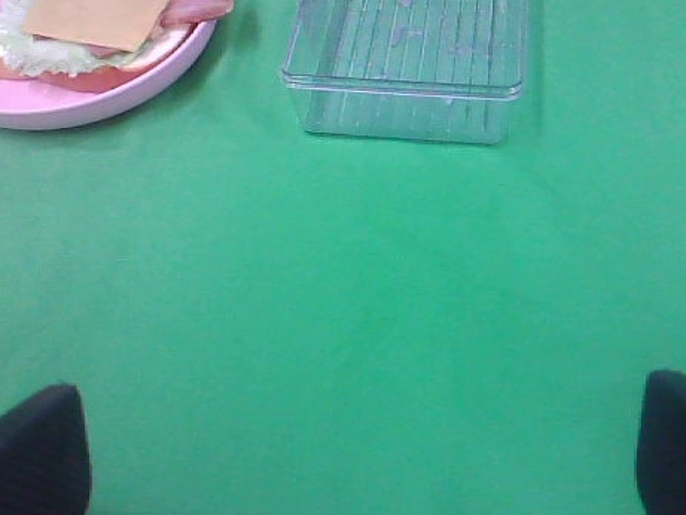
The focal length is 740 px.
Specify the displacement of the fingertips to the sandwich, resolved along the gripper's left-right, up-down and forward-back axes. 5.7 inches to the left, then 1.3 inches up, then 13.9 inches forward
